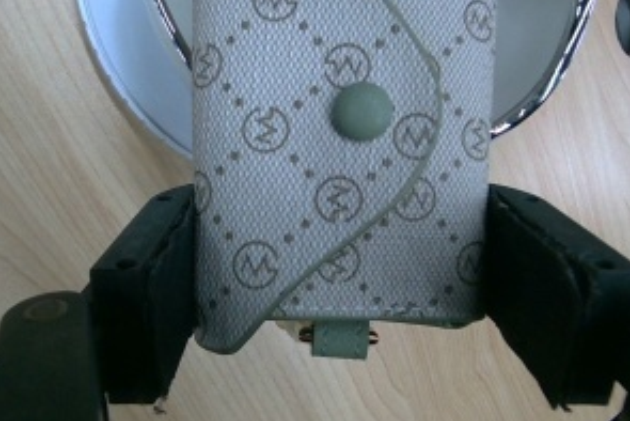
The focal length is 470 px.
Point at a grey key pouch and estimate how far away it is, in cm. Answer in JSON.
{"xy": [342, 131], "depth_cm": 8.3}
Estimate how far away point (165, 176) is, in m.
0.193
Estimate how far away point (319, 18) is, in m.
0.082
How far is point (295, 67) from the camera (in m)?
0.082
